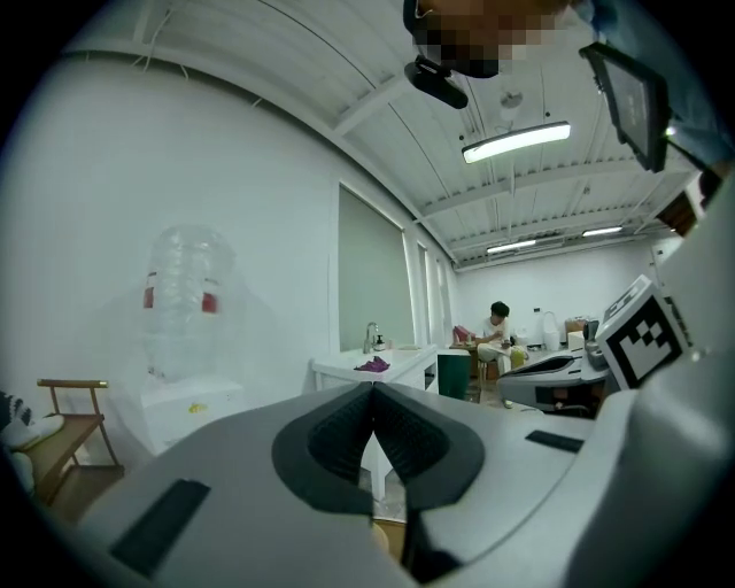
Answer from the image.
how far away is pixel (288, 156) from the camera in this shot Approximately 1.07 meters.
Does pixel (419, 163) lie beyond 1 meter of the camera? Return a boolean. True
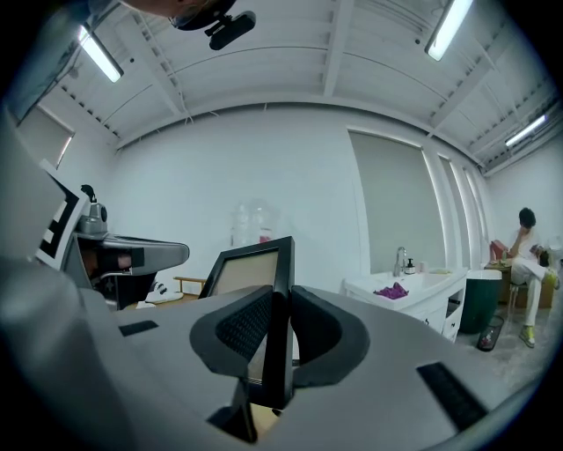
how far away is pixel (390, 153) from the camera in this shot Approximately 1.20 meters.
Does pixel (190, 163) lie beyond 0.8 meters of the camera? Return a boolean. True
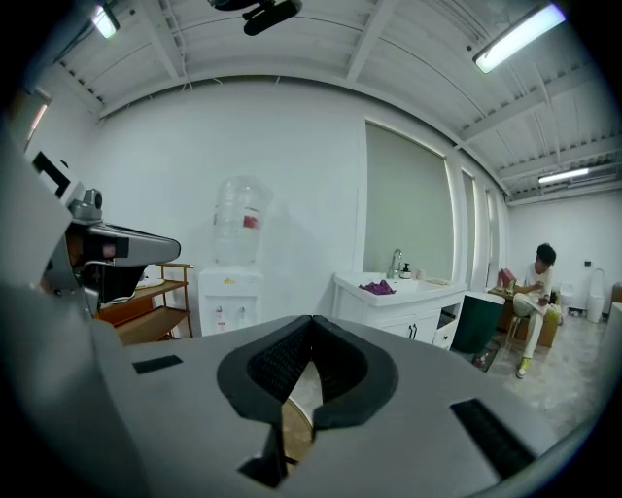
how far away is pixel (364, 307) from the camera in this shot Approximately 0.70 meters.
Does pixel (279, 295) lie beyond 2 meters of the camera? Return a boolean. False
